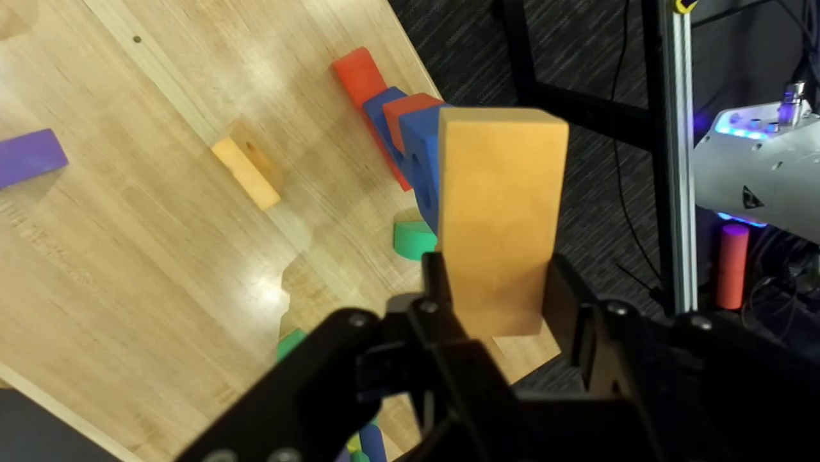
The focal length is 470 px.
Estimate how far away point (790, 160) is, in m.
0.64
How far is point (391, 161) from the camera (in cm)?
51.0
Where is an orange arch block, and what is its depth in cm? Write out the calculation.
Pixel: (502, 206)
Edges: (438, 224), (556, 227)
Apparent span = √((556 − 438)² + (227 − 224)²) = 118 px
Physical span ≈ 4.0 cm
Depth = focal length × physical span / apparent span = 470 × 4.0 / 118 = 15.9 cm
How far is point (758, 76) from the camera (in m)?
0.72
